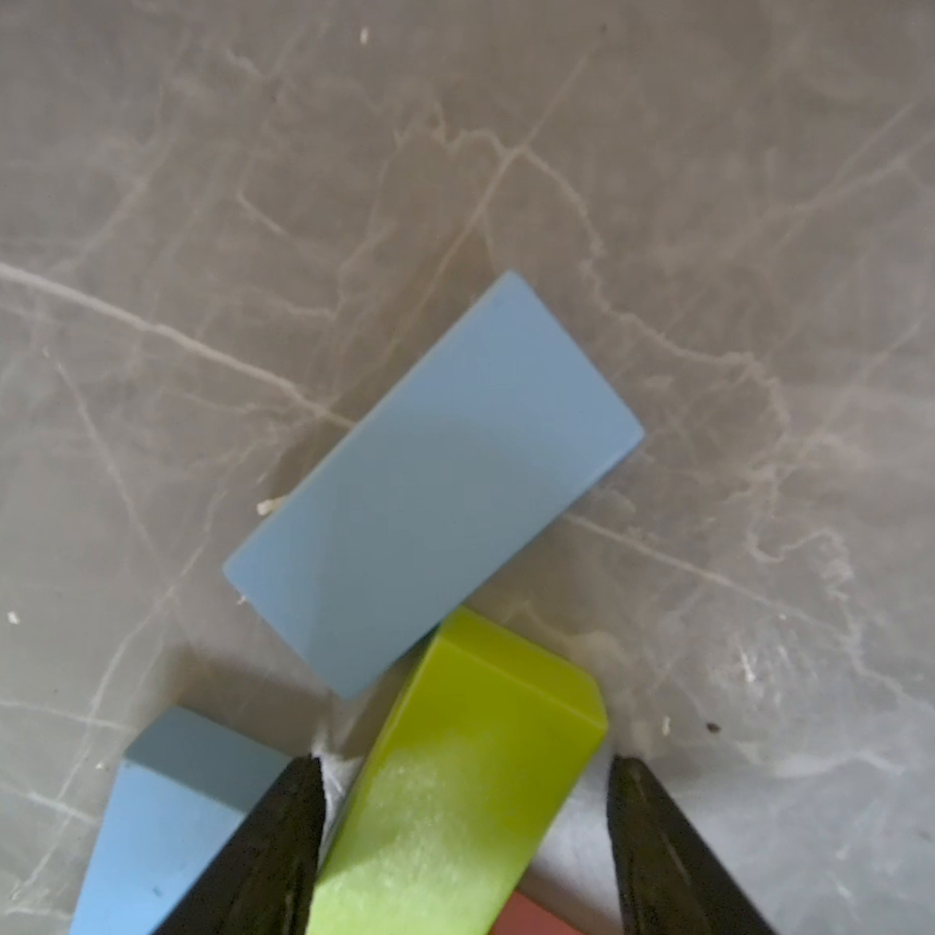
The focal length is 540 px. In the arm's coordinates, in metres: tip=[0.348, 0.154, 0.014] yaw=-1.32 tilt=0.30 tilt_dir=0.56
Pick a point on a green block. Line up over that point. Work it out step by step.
Green block: at (495, 728)
Where the gripper would land: (458, 788)
Gap right in the picture ~ 0.007 m
Gap up in the picture ~ 0.018 m
Picture right, in the arm's axes = (cos(yaw), sin(yaw)) = (cos(-1.32), sin(-1.32)) = (0.248, -0.969)
Picture up, in the arm's axes = (-sin(yaw), cos(yaw)) = (0.969, 0.248)
Move = gap right * picture right + gap up * picture up = 0.007 * (0.248, -0.969) + 0.018 * (0.969, 0.248) = (0.019, -0.002) m
Goal = tip + move = (0.348, 0.154) + (0.019, -0.002) = (0.367, 0.152) m
Distance to move = sqrt(0.019**2 + (-0.002)**2) = 0.019 m
Lined up before moving (within 0.02 m)? 0.019 < 0.02, so yes
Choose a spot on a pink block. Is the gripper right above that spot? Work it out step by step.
Pink block: at (543, 925)
Where the gripper would land: (458, 788)
Gap right in the picture ~ 0.016 m
Gap up in the picture ~ -0.028 m
Picture right, in the arm's axes = (cos(yaw), sin(yaw)) = (cos(-1.32), sin(-1.32)) = (0.248, -0.969)
Picture up, in the arm's axes = (-sin(yaw), cos(yaw)) = (0.969, 0.248)
Move = gap right * picture right + gap up * picture up = 0.016 * (0.248, -0.969) + (-0.028) * (0.969, 0.248) = (-0.023, -0.022) m
Goal = tip + move = (0.348, 0.154) + (-0.023, -0.022) = (0.325, 0.132) m
Distance to move = sqrt((-0.023)**2 + (-0.022)**2) = 0.032 m
Lined up (within 0.02 m)? 0.032 >= 0.02, so no
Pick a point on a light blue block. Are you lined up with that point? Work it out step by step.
Light blue block: at (500, 430)
Where the gripper would land: (458, 788)
Gap right in the picture ~ 0.006 m
Gap up in the picture ~ 0.059 m
Picture right, in the arm's axes = (cos(yaw), sin(yaw)) = (cos(-1.32), sin(-1.32)) = (0.248, -0.969)
Picture up, in the arm's axes = (-sin(yaw), cos(yaw)) = (0.969, 0.248)
Move = gap right * picture right + gap up * picture up = 0.006 * (0.248, -0.969) + 0.059 * (0.969, 0.248) = (0.059, 0.009) m
Goal = tip + move = (0.348, 0.154) + (0.059, 0.009) = (0.407, 0.163) m
Distance to move = sqrt(0.059**2 + 0.009**2) = 0.060 m
Lined up (within 0.02 m)? 0.060 >= 0.02, so no
